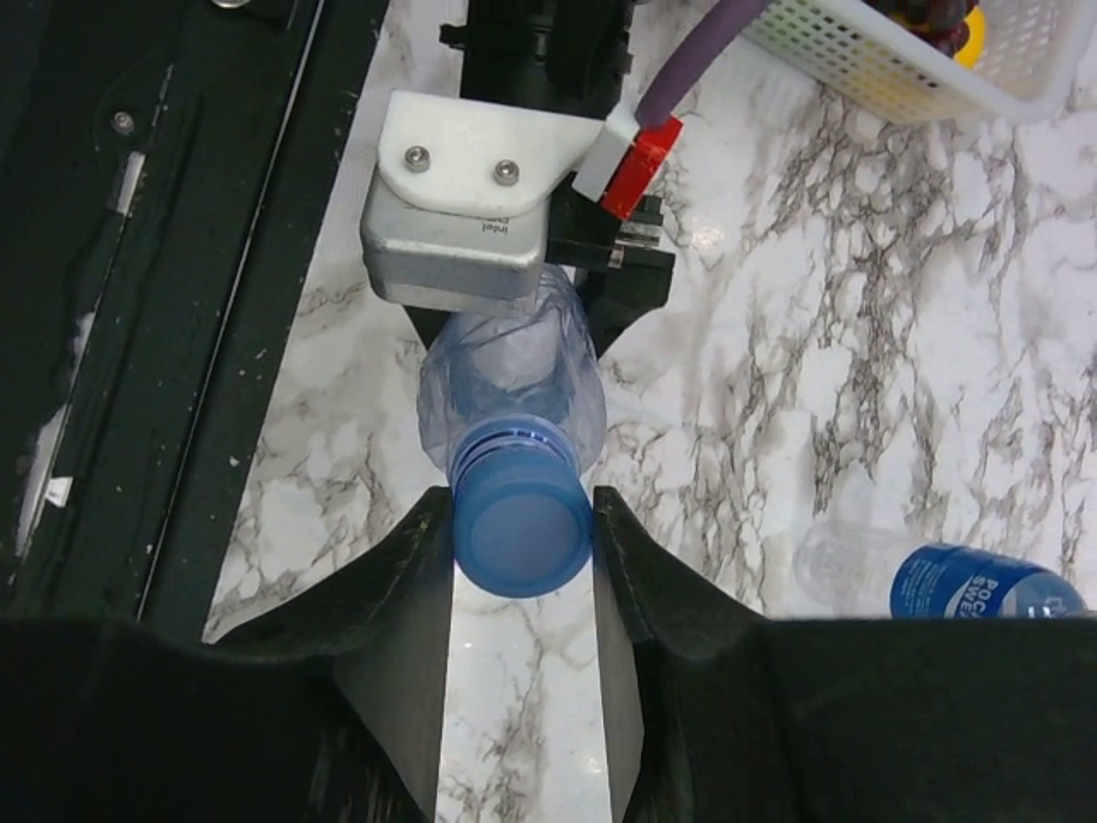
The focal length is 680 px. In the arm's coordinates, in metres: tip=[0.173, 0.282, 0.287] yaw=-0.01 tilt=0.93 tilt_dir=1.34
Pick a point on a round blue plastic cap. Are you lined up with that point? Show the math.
Round blue plastic cap: pixel (523, 515)
Going straight down, the gripper lands at: (525, 504)
Offset right in the picture ~ -0.003 m
Offset up in the picture ~ -0.001 m
Picture right, in the arm's axes = (cos(yaw), sin(yaw)) = (cos(-0.01), sin(-0.01)) = (1.000, -0.010)
Picture up, in the arm's axes = (-sin(yaw), cos(yaw)) = (0.010, 1.000)
Move = offset right * picture right + offset up * picture up = -0.003 * (1.000, -0.010) + (-0.001) * (0.010, 1.000) = (-0.003, -0.001) m
Goal = tip + move = (0.173, 0.282) + (-0.003, -0.001) = (0.170, 0.281) m
Length of the move = sqrt((-0.003)**2 + (-0.001)**2) = 0.003 m
Lined up (within 0.02 m)? 0.003 < 0.02, so yes
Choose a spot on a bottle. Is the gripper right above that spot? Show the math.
Bottle: pixel (511, 402)
Going straight down, the gripper lands at: (525, 504)
Offset right in the picture ~ 0.004 m
Offset up in the picture ~ 0.024 m
Picture right, in the arm's axes = (cos(yaw), sin(yaw)) = (cos(-0.01), sin(-0.01)) = (1.000, -0.010)
Picture up, in the arm's axes = (-sin(yaw), cos(yaw)) = (0.010, 1.000)
Move = offset right * picture right + offset up * picture up = 0.004 * (1.000, -0.010) + 0.024 * (0.010, 1.000) = (0.004, 0.024) m
Goal = tip + move = (0.173, 0.282) + (0.004, 0.024) = (0.177, 0.306) m
Length of the move = sqrt(0.004**2 + 0.024**2) = 0.024 m
Lined up (within 0.02 m)? 0.024 >= 0.02, so no
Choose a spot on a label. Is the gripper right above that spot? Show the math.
Label: pixel (947, 582)
Going straight down, the gripper lands at: (525, 504)
Offset right in the picture ~ 0.266 m
Offset up in the picture ~ -0.064 m
Picture right, in the arm's axes = (cos(yaw), sin(yaw)) = (cos(-0.01), sin(-0.01)) = (1.000, -0.010)
Picture up, in the arm's axes = (-sin(yaw), cos(yaw)) = (0.010, 1.000)
Move = offset right * picture right + offset up * picture up = 0.266 * (1.000, -0.010) + (-0.064) * (0.010, 1.000) = (0.265, -0.067) m
Goal = tip + move = (0.173, 0.282) + (0.265, -0.067) = (0.438, 0.215) m
Length of the move = sqrt(0.265**2 + (-0.067)**2) = 0.273 m
Lined up (within 0.02 m)? 0.273 >= 0.02, so no
